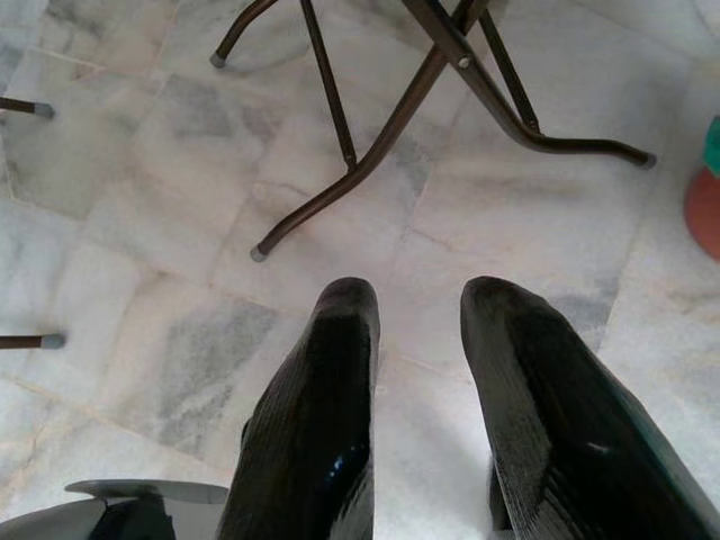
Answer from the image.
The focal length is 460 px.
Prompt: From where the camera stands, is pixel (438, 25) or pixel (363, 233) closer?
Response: Pixel (438, 25)

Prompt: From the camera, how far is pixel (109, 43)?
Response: 93 cm

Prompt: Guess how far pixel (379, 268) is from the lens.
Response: 73 cm

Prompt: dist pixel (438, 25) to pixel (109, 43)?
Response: 83 cm

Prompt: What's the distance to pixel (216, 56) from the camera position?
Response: 88 cm

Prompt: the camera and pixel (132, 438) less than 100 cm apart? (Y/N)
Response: Y

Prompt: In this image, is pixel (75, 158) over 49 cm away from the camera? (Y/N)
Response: Y

